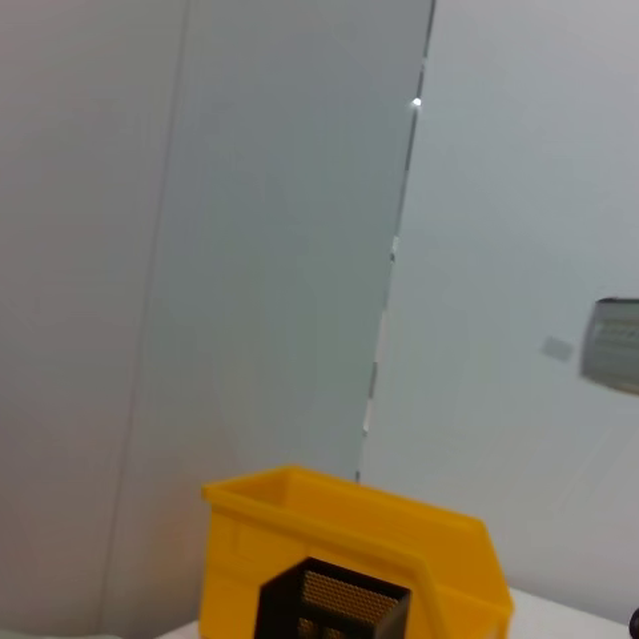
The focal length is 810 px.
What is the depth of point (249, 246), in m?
0.717
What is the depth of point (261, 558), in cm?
60.1
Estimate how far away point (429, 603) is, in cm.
53.5
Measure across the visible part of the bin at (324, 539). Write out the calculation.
True size ≈ 22.4 cm
Edges: (208, 552), (494, 552)
Size in pixels = 494 − 208 = 286 px
